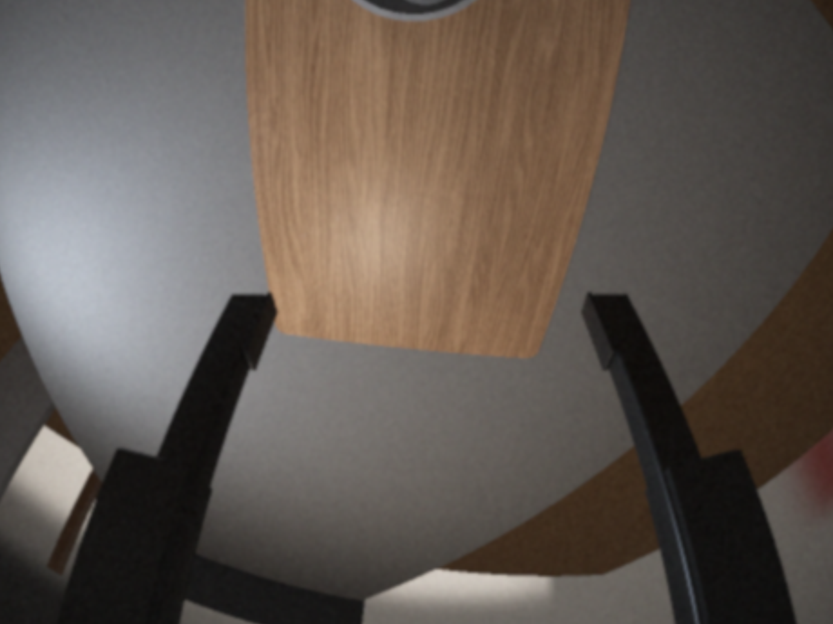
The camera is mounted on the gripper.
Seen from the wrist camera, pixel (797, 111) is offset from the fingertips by thirty-two centimetres to the right.
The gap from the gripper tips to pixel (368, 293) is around twenty-three centimetres.
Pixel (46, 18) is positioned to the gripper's left.
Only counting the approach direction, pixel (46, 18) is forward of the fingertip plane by twenty centimetres.
